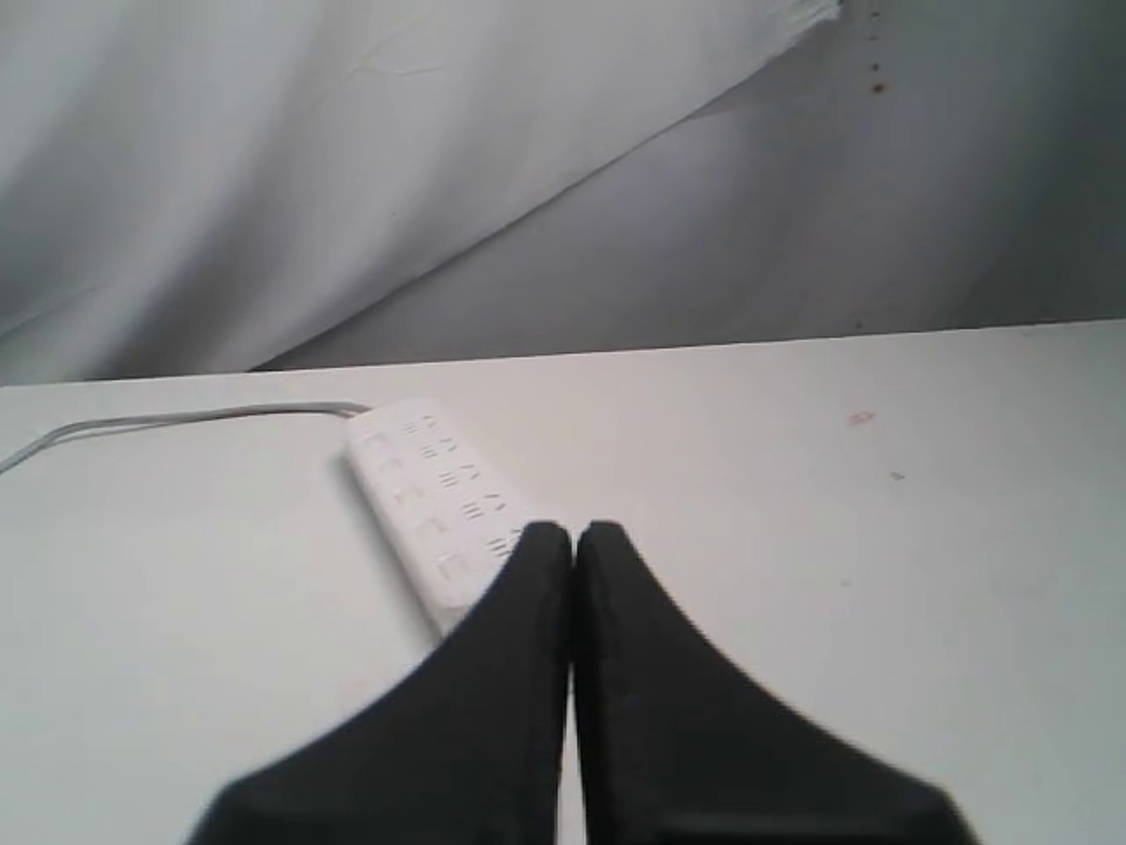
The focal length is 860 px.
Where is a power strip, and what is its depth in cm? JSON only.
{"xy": [451, 518], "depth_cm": 47.7}
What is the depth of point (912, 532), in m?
0.459
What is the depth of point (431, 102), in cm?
91.2
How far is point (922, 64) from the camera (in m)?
0.847
